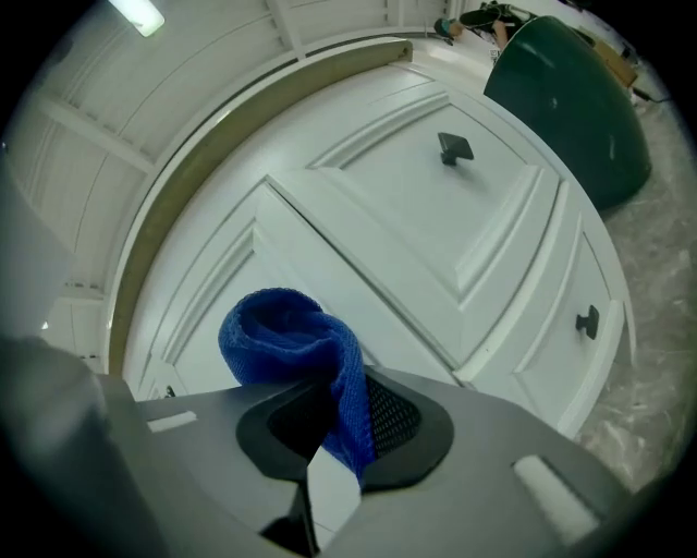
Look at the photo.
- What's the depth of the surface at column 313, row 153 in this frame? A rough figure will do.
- The estimated depth of the surface at column 313, row 153 from the camera is 13 centimeters.
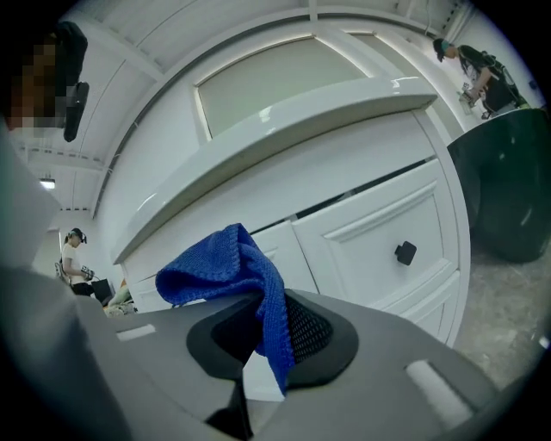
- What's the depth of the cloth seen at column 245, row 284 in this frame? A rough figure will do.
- The estimated depth of the cloth seen at column 245, row 284 from the camera is 9 centimeters.
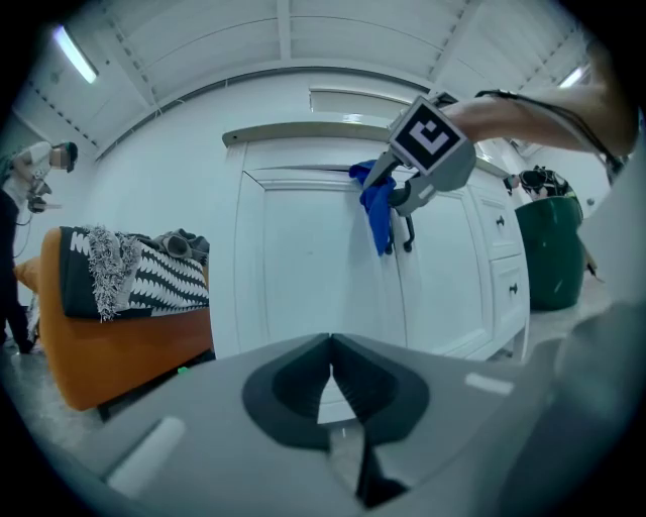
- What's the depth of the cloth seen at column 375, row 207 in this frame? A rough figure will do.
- The estimated depth of the cloth seen at column 375, row 207 from the camera is 21 centimeters.
